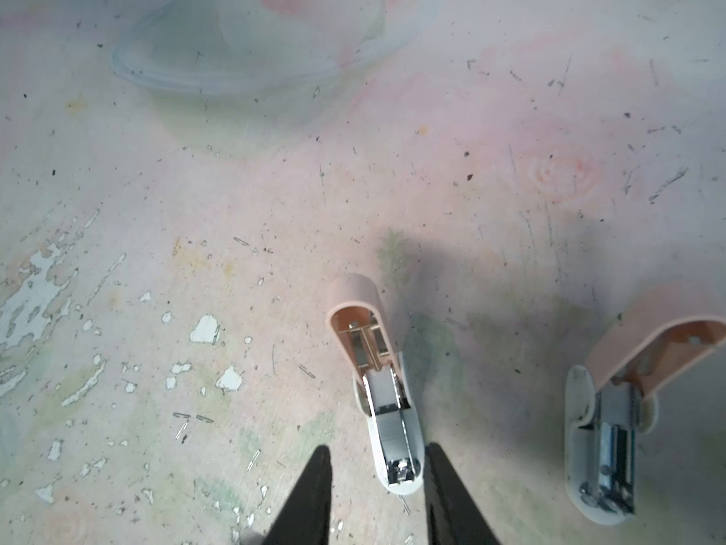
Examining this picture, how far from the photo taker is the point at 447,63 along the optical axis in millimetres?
215

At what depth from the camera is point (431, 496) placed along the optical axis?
0.274 feet

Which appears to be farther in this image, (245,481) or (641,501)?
(245,481)

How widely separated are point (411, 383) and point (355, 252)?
0.266 ft

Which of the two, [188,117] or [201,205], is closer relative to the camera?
[201,205]

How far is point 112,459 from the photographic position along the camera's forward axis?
0.20 meters

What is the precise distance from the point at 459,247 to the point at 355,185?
0.08 meters

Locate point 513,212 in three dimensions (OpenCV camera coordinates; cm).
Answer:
(9.1, -3.3, 18.3)

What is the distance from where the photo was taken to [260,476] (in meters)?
0.18

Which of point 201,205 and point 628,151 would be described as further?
point 201,205

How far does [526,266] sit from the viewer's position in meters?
0.17

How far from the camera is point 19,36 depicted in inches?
12.24

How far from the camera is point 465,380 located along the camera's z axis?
16.6 cm

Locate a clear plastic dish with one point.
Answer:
(237,61)

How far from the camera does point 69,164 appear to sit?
0.26 meters

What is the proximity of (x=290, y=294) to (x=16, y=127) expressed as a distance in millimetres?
301

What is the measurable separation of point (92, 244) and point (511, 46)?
329 millimetres

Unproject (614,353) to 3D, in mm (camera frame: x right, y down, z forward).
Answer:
(105, 32, 123)
